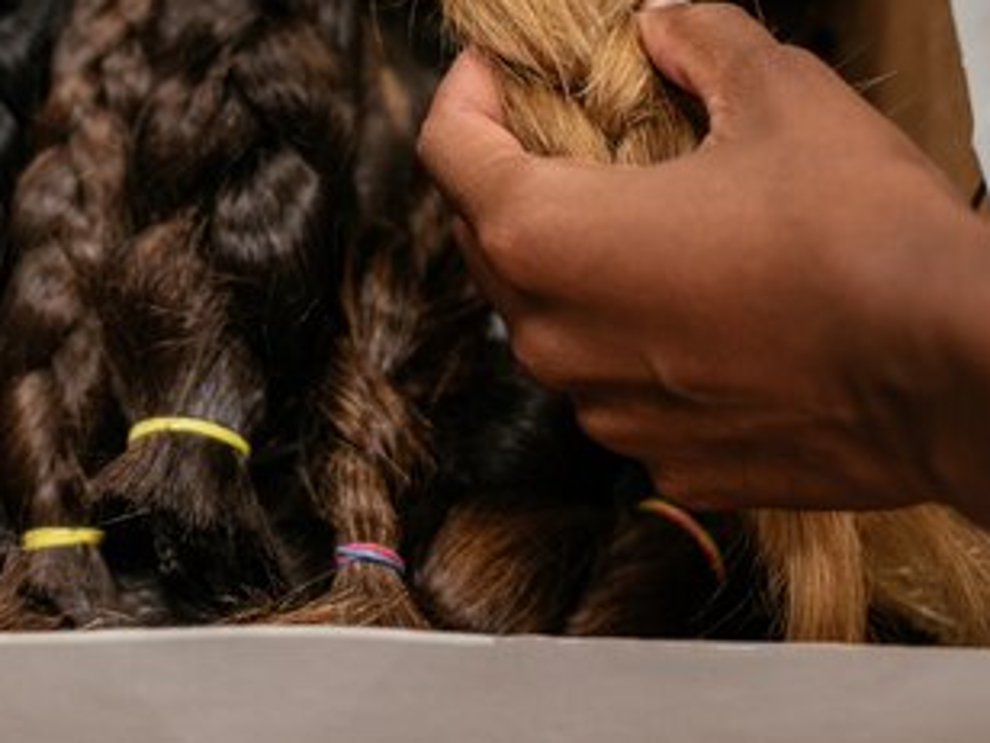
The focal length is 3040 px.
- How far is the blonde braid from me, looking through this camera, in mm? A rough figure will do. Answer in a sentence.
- The blonde braid lies at roughly 666 mm from the camera.
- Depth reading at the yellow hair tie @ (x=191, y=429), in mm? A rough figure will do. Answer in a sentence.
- Seen from the camera, the yellow hair tie @ (x=191, y=429) lies at a depth of 670 mm.
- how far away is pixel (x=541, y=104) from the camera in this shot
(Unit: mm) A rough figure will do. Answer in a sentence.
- Pixel (x=541, y=104) has a depth from the camera of 667 mm.
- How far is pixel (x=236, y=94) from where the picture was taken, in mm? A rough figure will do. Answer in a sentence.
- Looking through the camera, pixel (x=236, y=94) is about 707 mm away.
